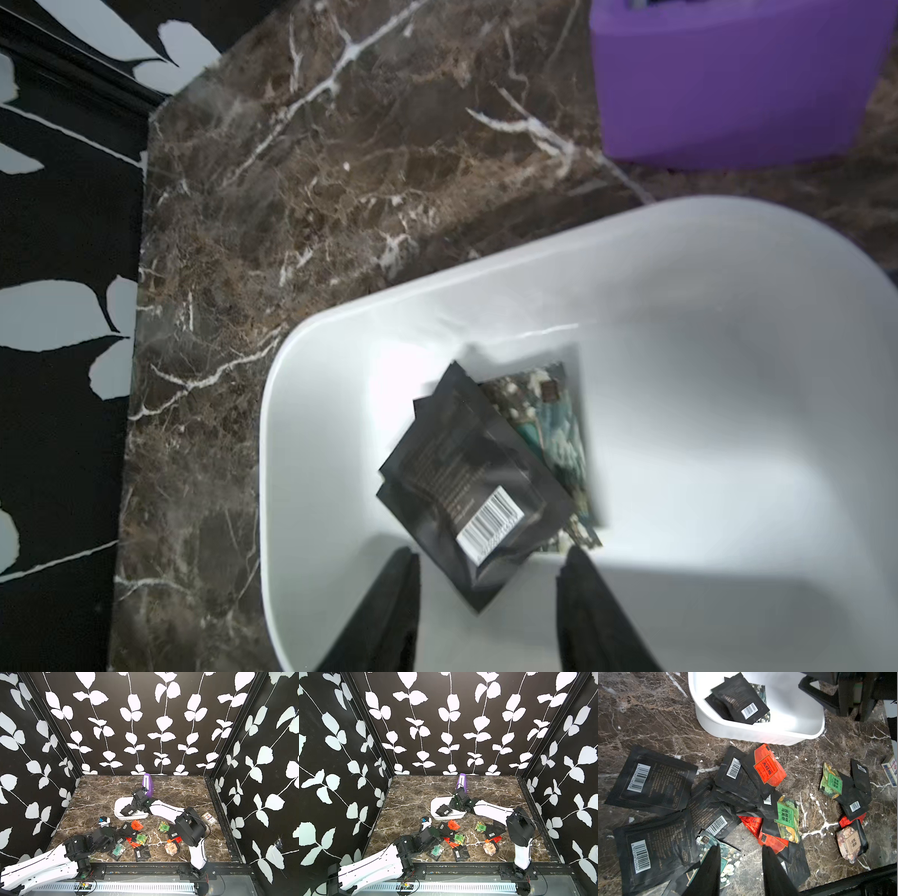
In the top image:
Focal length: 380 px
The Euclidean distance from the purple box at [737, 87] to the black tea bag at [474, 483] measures 176 mm.
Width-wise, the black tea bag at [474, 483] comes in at 84 mm.
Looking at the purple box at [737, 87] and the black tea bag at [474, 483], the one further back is the black tea bag.
